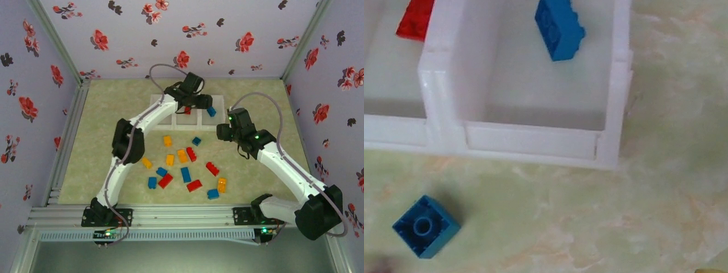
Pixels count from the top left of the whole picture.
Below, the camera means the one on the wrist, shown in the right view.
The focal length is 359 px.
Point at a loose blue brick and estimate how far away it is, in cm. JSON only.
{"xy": [424, 226], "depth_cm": 25.8}
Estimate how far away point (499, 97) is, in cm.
30.0
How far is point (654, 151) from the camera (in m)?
0.279
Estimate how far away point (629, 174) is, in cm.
27.5
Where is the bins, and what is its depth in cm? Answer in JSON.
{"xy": [532, 142], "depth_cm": 24.5}
